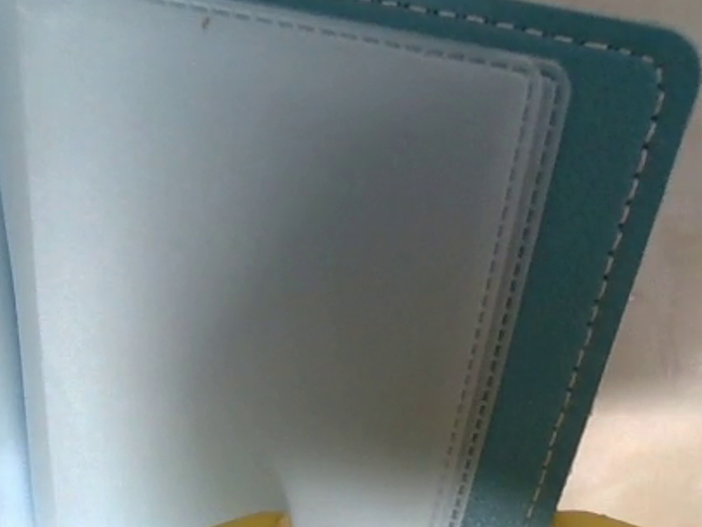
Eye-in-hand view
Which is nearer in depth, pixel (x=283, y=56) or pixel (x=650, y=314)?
pixel (x=283, y=56)
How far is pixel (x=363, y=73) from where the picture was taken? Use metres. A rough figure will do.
approximately 0.08m
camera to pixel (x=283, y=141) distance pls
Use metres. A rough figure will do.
approximately 0.08m
